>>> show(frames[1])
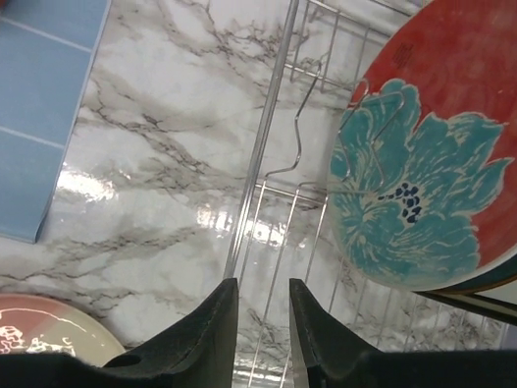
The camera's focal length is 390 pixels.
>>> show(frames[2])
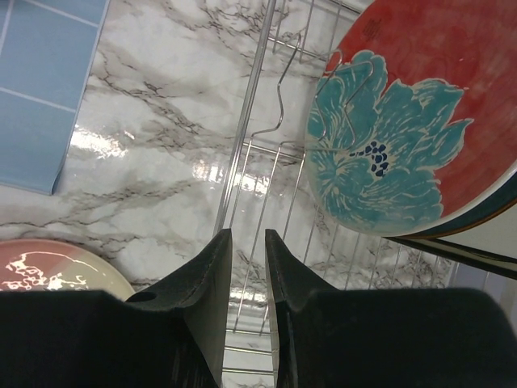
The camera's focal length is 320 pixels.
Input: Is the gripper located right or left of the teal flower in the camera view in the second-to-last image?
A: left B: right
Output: A
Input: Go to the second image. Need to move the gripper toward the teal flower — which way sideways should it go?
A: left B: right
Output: B
